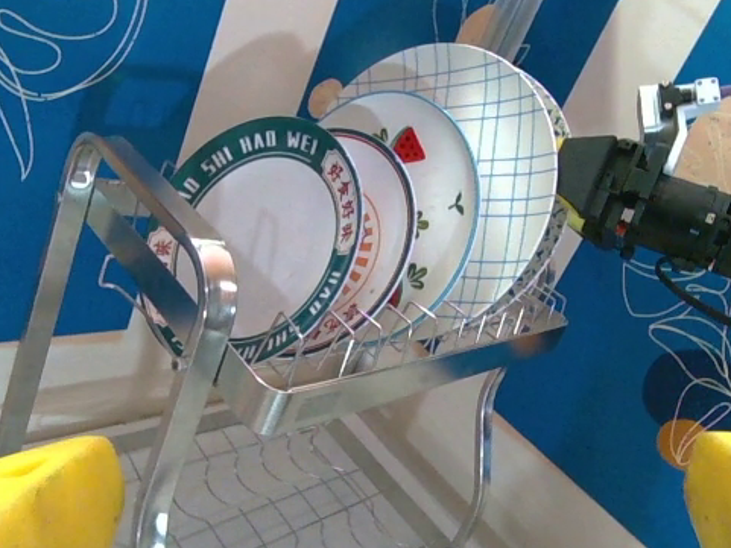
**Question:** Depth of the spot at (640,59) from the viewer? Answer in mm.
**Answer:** Somewhere near 686 mm.

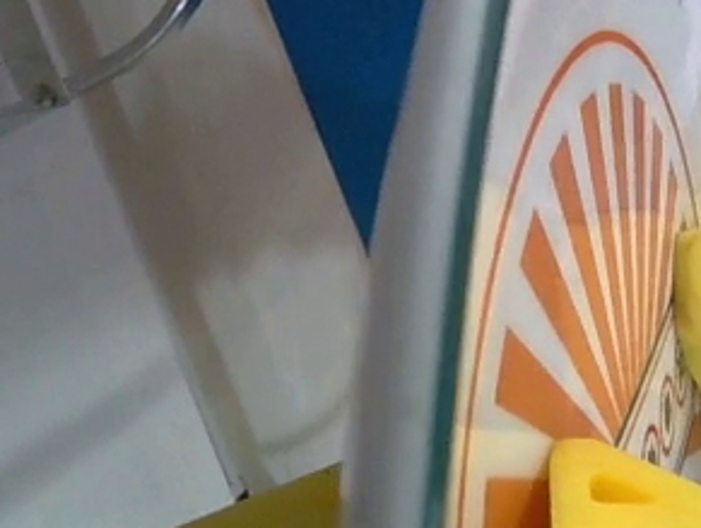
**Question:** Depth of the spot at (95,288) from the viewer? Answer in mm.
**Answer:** Somewhere near 629 mm.

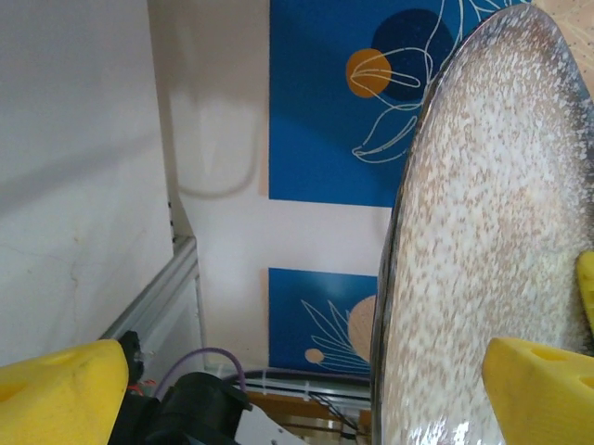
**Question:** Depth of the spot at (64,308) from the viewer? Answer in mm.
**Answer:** Somewhere near 314 mm.

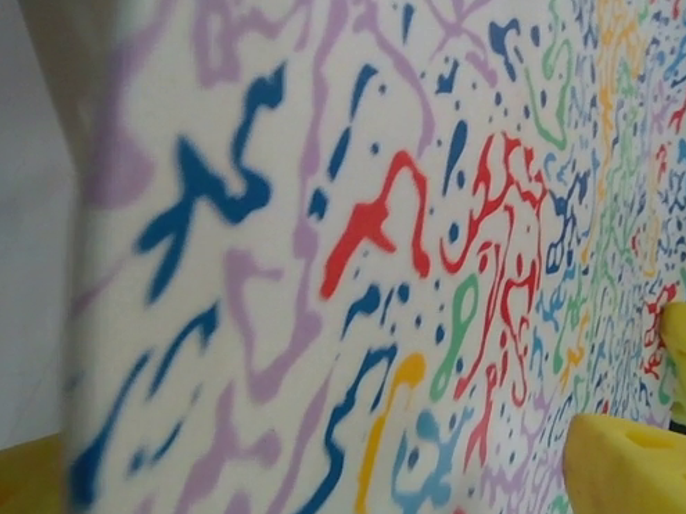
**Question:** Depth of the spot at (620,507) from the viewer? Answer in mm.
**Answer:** Somewhere near 76 mm.

